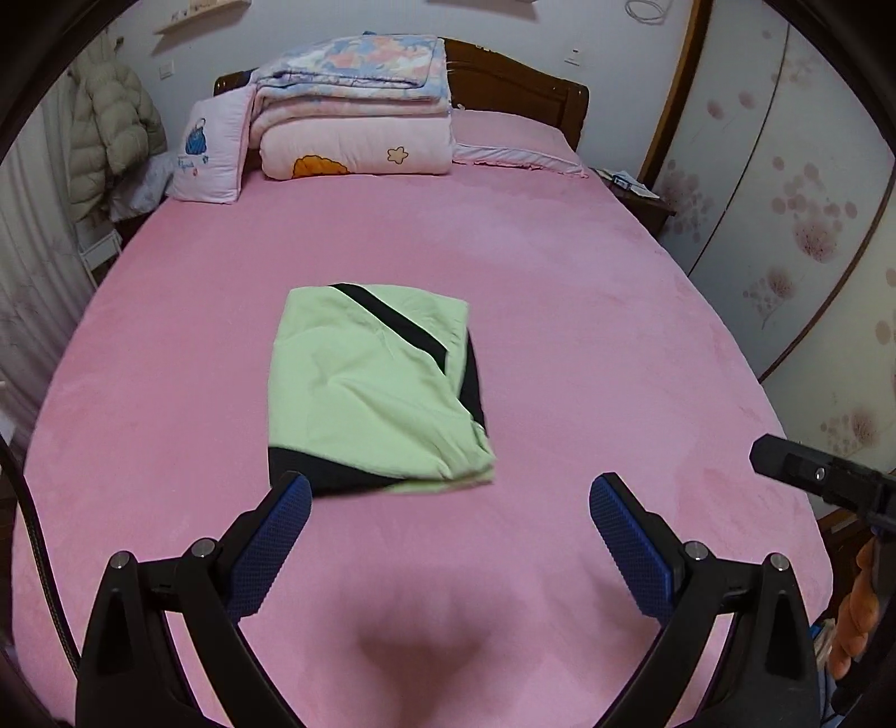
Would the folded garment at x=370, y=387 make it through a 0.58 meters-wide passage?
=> yes
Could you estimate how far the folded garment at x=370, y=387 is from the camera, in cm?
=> about 38.7 centimeters
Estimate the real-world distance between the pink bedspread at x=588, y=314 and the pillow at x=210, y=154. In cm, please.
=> about 110.1 centimeters
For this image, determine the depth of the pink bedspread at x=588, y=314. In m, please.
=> about 0.633 meters
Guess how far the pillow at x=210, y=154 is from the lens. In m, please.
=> about 0.657 meters
